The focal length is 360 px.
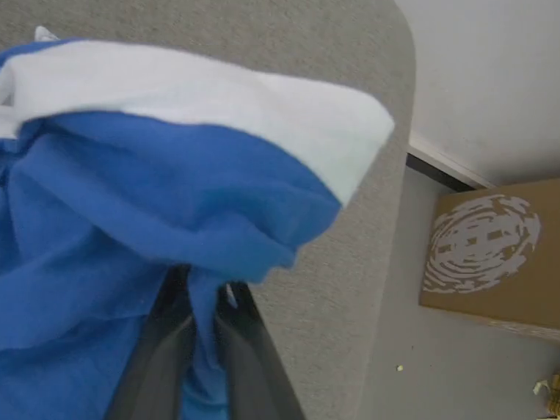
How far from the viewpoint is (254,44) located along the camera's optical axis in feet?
0.814

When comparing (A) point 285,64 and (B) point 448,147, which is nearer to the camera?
(A) point 285,64

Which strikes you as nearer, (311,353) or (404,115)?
(311,353)

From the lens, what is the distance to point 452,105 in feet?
2.065

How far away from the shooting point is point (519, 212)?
27.72 inches

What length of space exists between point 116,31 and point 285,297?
0.193 m

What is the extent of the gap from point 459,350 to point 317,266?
0.741m

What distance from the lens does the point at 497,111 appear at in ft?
2.023

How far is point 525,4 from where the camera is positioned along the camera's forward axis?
432mm

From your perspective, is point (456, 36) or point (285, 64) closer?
point (285, 64)

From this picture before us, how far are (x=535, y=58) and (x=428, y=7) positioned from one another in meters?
0.152

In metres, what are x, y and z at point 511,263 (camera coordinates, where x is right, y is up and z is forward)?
(0.388, -0.091, 0.694)

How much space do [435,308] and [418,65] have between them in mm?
470

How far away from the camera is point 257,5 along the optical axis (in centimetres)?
25.7

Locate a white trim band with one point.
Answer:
[191,98]

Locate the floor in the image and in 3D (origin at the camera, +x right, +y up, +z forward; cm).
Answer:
(440, 390), at (32.8, -37.6, 81.3)

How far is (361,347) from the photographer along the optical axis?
10.60 inches

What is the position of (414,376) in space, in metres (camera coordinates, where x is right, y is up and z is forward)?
(0.265, -0.335, 0.781)

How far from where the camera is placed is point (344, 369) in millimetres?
259
